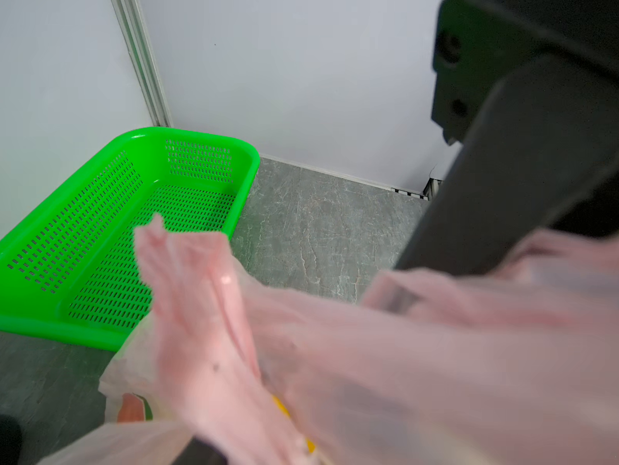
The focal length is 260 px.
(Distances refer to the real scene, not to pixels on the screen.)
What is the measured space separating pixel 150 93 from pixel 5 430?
646mm

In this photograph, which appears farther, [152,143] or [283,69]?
[283,69]

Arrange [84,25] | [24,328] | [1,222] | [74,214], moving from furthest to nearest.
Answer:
[84,25], [1,222], [74,214], [24,328]

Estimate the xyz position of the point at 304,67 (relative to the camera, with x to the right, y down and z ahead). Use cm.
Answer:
(-1.1, -32.3, 54.2)

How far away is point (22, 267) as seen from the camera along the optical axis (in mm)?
315

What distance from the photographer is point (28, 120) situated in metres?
0.42

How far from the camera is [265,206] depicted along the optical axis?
53.2 centimetres

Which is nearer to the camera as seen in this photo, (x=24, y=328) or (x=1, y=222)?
(x=24, y=328)

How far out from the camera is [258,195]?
0.55m

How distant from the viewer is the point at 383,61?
0.51 meters

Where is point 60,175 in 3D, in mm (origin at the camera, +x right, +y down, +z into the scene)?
(-493, -105, 493)

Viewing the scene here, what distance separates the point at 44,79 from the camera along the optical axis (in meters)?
0.43

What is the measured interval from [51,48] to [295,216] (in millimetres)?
505

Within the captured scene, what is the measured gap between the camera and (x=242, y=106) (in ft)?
2.05

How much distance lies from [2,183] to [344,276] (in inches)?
23.11

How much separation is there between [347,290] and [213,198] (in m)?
0.31

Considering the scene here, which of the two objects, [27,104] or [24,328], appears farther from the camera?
[27,104]

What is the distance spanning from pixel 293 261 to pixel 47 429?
0.35 meters

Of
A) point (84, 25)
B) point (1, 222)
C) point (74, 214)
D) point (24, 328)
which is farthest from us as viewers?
point (84, 25)

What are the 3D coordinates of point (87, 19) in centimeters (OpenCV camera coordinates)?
(-42.1, -37.6, 47.1)

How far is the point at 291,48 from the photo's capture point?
1.721 feet

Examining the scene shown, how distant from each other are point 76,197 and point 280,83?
0.43m

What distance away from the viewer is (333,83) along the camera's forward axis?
549 mm
